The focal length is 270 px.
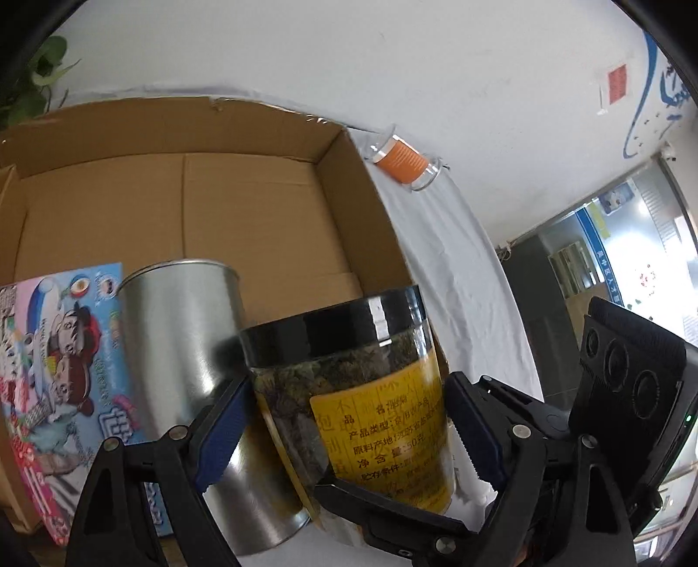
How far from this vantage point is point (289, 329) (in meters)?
0.08

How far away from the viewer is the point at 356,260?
0.28 meters

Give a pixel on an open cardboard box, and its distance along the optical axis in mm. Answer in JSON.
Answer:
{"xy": [340, 205], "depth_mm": 290}

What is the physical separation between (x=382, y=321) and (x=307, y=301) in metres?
0.16

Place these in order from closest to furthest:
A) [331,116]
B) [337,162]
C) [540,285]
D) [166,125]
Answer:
1. [166,125]
2. [337,162]
3. [331,116]
4. [540,285]

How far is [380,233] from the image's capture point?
0.26 meters

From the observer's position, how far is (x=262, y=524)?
9.1 centimetres

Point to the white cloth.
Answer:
[458, 262]

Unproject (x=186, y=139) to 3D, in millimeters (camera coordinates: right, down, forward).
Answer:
(-164, -161, 197)

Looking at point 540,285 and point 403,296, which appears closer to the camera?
point 403,296

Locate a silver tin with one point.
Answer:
(183,340)

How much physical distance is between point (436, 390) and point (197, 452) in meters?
0.09

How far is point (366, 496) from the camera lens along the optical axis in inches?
2.54

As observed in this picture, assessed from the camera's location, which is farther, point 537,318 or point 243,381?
point 537,318

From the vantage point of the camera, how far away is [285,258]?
23.9cm

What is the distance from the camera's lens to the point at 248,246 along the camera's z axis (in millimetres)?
221

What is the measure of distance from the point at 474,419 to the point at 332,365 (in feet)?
0.17

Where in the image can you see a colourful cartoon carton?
(57, 371)

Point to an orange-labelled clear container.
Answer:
(404, 162)

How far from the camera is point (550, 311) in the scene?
1.93 m

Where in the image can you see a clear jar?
(349, 393)

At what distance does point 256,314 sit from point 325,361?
0.451ft

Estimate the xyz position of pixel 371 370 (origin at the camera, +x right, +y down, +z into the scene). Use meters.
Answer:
(0.007, 0.022, 0.083)
